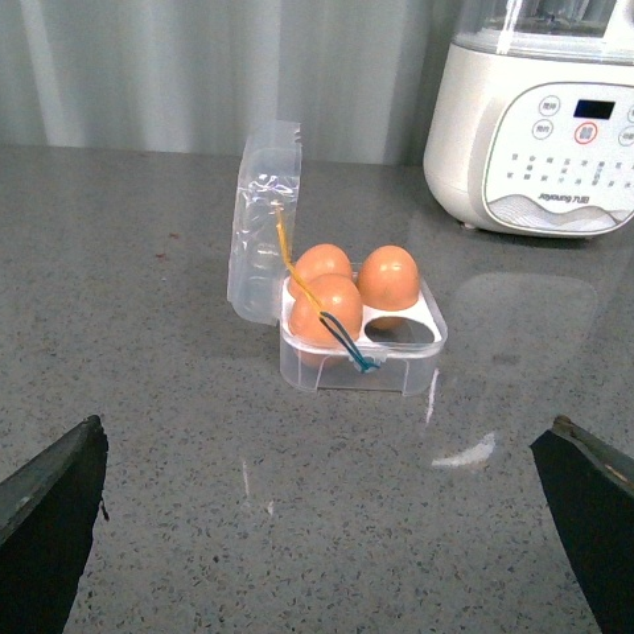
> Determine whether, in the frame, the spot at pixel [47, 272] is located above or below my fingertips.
above
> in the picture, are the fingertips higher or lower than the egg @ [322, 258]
lower
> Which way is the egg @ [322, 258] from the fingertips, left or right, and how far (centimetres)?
2.3 centimeters to the right
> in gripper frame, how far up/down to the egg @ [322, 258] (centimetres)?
6.4 centimeters down
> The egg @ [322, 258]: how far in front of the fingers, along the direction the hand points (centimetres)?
23.9 centimeters
